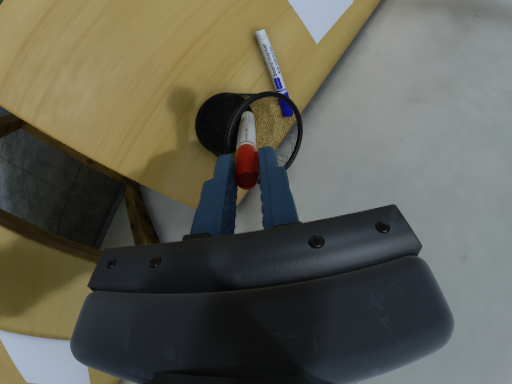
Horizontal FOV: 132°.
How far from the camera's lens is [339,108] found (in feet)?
1.04

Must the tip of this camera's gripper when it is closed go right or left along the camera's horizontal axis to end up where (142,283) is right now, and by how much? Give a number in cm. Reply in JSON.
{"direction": "left", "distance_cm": 2.9}

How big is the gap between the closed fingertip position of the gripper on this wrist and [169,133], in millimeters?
145

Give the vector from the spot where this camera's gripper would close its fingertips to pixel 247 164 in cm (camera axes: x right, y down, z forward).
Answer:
(0.0, 0.2, -1.1)

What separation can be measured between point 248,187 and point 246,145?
0.04 m

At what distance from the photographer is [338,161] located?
11.23 inches

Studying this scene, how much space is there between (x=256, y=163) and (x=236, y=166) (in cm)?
1.3

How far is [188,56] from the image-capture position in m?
0.22

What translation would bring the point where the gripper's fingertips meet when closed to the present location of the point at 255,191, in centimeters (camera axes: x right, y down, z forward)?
(0.5, 1.9, 20.7)

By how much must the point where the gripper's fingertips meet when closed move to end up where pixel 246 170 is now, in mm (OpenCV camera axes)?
(0, 7, -17)

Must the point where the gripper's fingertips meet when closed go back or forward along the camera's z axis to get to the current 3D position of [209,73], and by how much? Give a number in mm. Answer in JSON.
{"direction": "forward", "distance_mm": 89}

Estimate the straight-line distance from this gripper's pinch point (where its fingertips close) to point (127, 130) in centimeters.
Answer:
15.9

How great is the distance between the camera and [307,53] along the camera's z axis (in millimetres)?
306

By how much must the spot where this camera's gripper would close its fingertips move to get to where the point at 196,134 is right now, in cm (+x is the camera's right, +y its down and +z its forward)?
(-6.9, -5.2, 11.3)

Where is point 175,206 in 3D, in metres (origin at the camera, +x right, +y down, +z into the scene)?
(-0.190, 0.034, 0.500)

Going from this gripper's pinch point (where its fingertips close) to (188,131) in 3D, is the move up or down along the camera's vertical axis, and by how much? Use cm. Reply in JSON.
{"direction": "up", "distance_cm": 5.5}

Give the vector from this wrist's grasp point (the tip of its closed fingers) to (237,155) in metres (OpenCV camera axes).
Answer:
(-0.007, -0.006, 0.005)

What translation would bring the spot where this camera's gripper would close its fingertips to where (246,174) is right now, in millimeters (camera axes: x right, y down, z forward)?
(0, 9, -16)

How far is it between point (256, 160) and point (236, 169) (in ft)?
0.05

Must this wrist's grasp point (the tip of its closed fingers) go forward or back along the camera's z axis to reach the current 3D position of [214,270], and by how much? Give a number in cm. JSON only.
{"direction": "back", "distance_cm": 9.3}
